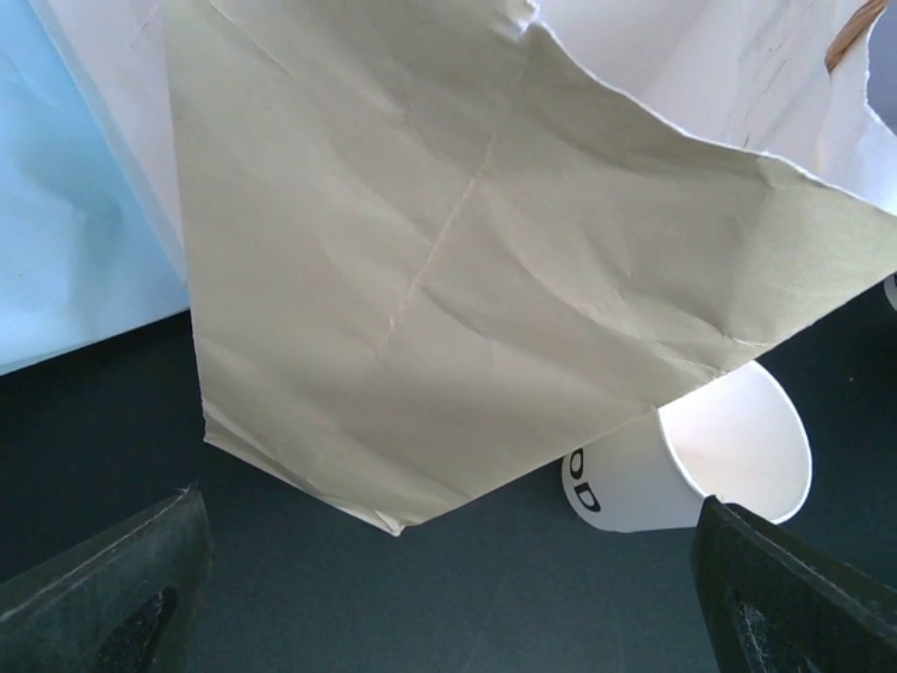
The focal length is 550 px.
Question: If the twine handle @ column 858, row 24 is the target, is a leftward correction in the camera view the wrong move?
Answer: Yes

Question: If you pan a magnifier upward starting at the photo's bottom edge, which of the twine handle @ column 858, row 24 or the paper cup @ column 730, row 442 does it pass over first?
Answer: The paper cup

